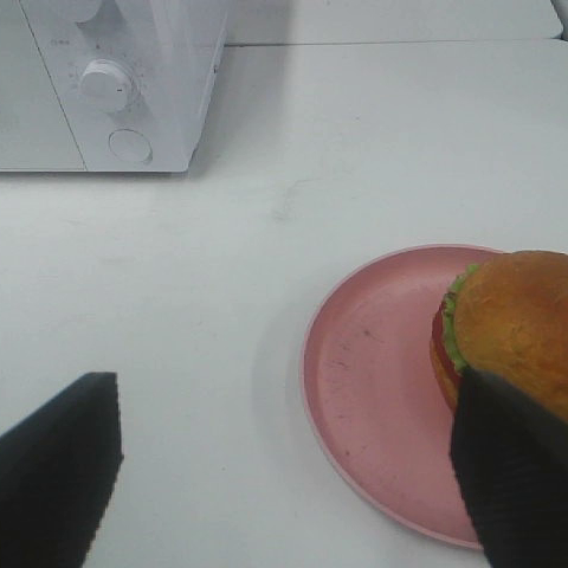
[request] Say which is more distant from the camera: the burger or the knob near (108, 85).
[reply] knob
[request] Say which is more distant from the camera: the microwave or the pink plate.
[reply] microwave
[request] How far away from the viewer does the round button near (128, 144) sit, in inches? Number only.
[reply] 20.0
